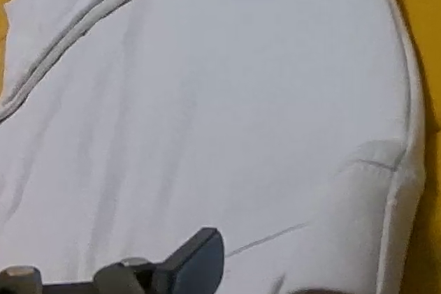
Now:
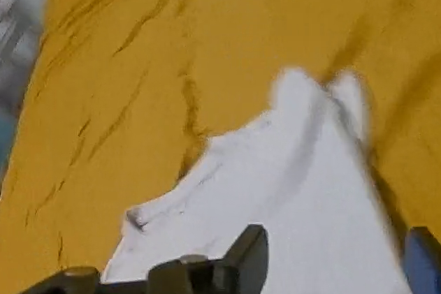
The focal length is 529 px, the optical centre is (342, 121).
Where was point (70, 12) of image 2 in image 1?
out of view
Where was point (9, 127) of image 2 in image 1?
out of view
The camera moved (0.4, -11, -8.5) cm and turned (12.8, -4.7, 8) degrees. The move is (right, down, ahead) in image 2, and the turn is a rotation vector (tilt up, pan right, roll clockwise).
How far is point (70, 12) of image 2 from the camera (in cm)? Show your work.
Match in image 1: out of view, so can't triangulate
Depth by eye ~ 145.6 cm
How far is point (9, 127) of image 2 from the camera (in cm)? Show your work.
Match in image 1: out of view, so can't triangulate
Depth by eye ~ 184.6 cm
